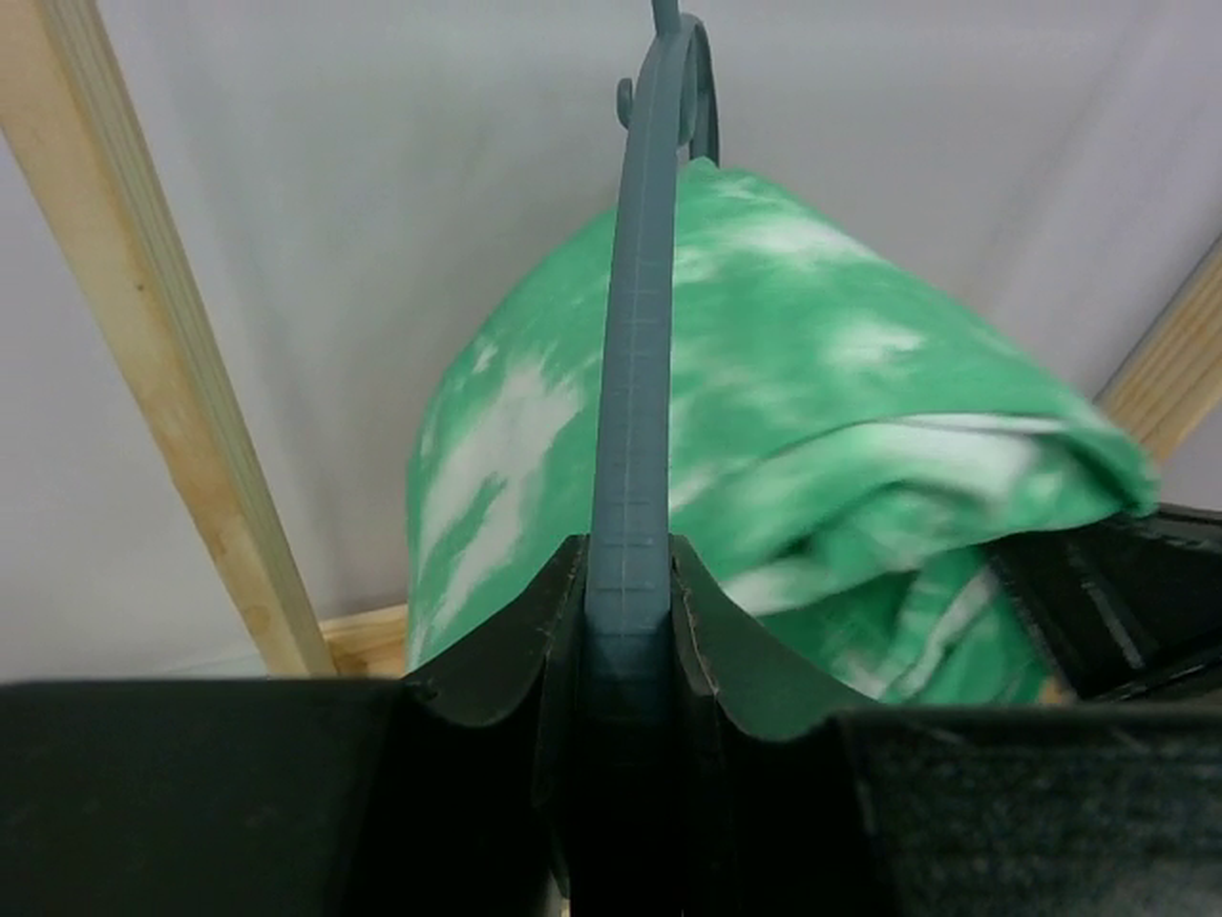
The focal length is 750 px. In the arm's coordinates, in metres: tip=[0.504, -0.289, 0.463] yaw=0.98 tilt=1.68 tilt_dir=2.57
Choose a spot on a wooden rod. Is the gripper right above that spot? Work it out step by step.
Wooden rod: at (73, 134)
Where the gripper would land: (625, 555)
Error right in the picture ≈ -0.130 m
Error up in the picture ≈ 0.074 m
Picture right, in the arm's axes = (cos(yaw), sin(yaw)) = (cos(0.98), sin(0.98)) = (0.557, 0.830)
Picture up, in the arm's axes = (-sin(yaw), cos(yaw)) = (-0.830, 0.557)
Move = error right × picture right + error up × picture up = -0.130 × (0.557, 0.830) + 0.074 × (-0.830, 0.557) = (-0.134, -0.067) m
New position = tip + move = (0.504, -0.289) + (-0.134, -0.067) = (0.370, -0.356) m
Distance to move = √((-0.134)² + (-0.067)²) = 0.150 m
Lined up (within 0.02 m)? 0.150 ≥ 0.02, so no
